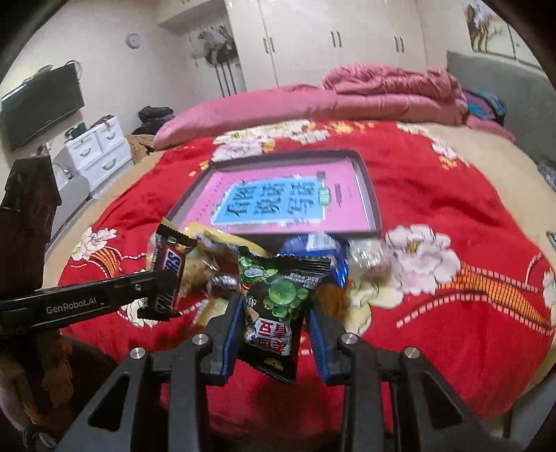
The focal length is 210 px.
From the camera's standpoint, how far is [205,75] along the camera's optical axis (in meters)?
2.442

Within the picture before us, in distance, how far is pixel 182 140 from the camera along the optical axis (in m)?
0.755

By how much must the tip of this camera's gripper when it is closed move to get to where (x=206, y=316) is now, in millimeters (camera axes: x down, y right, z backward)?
(31, -66, -55)

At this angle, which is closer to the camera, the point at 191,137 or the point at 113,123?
the point at 191,137

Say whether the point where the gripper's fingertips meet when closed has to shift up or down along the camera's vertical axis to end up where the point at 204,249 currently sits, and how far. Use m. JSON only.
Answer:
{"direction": "up", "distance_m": 0.030}

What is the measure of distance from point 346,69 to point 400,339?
1.170 m

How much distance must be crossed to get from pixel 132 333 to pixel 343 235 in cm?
26.6

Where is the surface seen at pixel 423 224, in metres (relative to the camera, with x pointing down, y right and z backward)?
(-0.025, 0.193, -0.230)

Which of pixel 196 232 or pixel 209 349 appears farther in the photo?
pixel 196 232

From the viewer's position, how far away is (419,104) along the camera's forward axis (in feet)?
1.890

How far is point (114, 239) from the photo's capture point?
1.125 feet

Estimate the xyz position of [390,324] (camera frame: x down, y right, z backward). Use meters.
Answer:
(0.070, 0.100, -0.157)

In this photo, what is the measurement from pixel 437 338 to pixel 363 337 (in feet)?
0.237

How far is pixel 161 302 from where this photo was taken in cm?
15.5

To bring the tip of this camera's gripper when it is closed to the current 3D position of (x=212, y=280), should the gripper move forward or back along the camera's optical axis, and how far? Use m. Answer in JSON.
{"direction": "forward", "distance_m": 0.082}

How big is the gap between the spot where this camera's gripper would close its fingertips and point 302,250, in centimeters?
6.6

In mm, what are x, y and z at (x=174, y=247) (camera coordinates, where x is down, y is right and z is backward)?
(3, -90, -175)

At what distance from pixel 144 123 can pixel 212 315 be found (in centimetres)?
246.6

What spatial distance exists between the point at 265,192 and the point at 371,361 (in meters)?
0.319

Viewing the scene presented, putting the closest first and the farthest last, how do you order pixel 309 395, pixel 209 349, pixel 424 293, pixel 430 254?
pixel 209 349
pixel 309 395
pixel 424 293
pixel 430 254

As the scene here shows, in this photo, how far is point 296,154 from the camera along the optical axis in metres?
0.388

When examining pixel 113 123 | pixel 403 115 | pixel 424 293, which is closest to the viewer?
pixel 424 293

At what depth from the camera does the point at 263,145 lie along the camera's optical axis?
474 millimetres

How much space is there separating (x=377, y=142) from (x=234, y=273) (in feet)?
1.385

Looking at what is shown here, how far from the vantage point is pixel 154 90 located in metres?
1.780

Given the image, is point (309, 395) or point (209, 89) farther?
point (209, 89)

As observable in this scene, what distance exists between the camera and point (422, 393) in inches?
1.72
